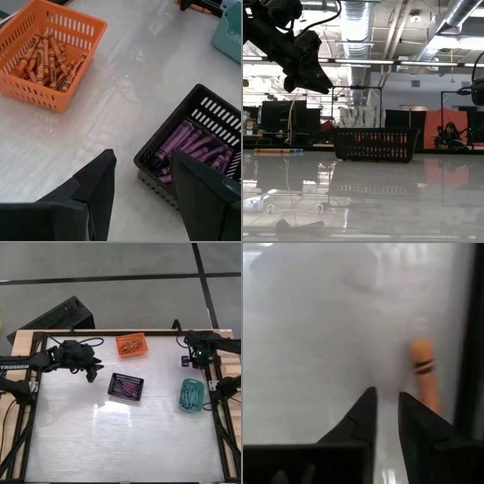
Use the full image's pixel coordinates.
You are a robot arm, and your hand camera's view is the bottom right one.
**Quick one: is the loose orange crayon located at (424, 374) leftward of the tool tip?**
no

